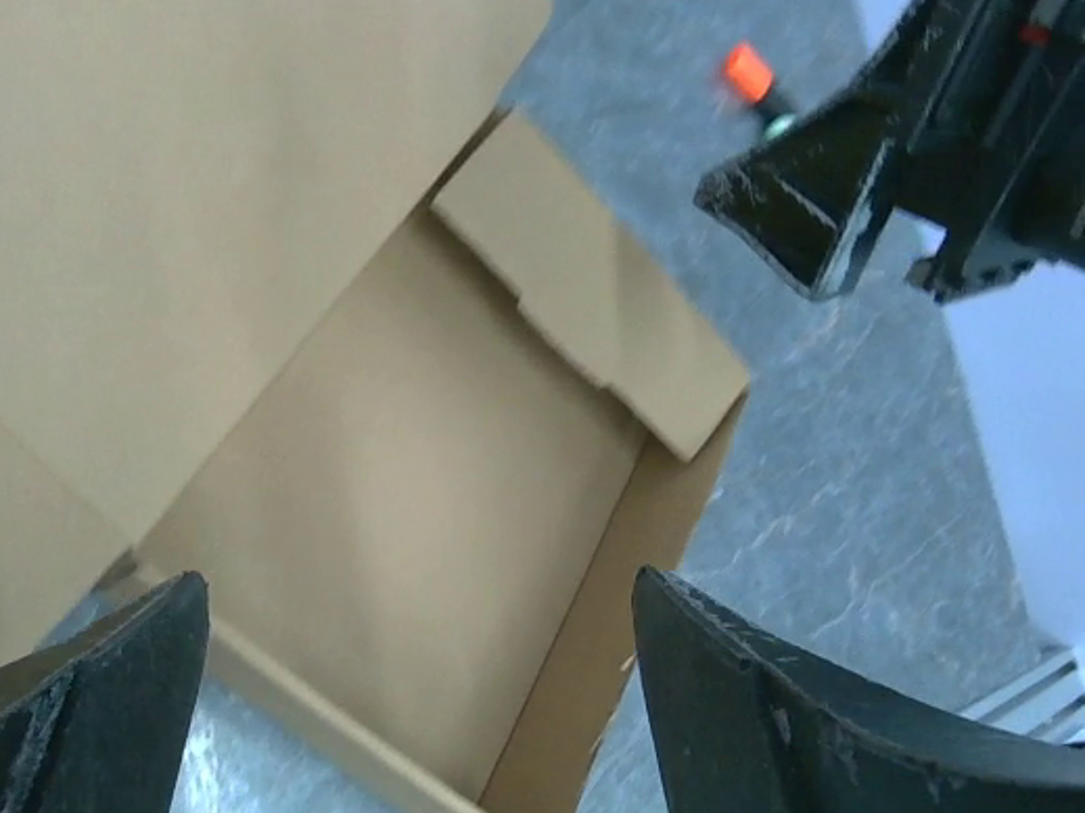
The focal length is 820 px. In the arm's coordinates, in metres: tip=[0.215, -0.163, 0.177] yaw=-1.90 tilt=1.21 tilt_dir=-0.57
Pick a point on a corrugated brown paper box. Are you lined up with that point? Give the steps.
Corrugated brown paper box: at (65, 226)
Going straight down, the gripper lands at: (218, 635)
Error right in the picture ≈ -0.056 m
Error up in the picture ≈ 0.103 m
Picture right, in the arm's axes = (cos(yaw), sin(yaw)) = (cos(-1.90), sin(-1.90)) = (-0.323, -0.946)
Picture up, in the arm's axes = (-sin(yaw), cos(yaw)) = (0.946, -0.323)
Move = error right × picture right + error up × picture up = -0.056 × (-0.323, -0.946) + 0.103 × (0.946, -0.323) = (0.116, 0.020) m
Goal = tip + move = (0.215, -0.163) + (0.116, 0.020) = (0.331, -0.143) m
Length of the move = √(0.116² + 0.020²) = 0.118 m
Lined up (within 0.02 m)? 0.118 ≥ 0.02, so no
